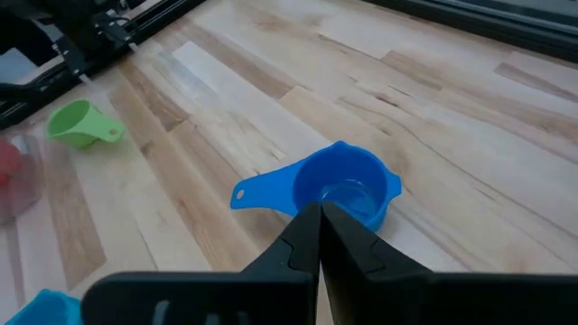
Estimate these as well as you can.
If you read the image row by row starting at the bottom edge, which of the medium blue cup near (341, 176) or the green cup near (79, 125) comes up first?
the medium blue cup

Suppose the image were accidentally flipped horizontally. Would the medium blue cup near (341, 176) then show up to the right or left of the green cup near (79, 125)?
left

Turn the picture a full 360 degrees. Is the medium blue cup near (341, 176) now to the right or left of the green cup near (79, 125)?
right

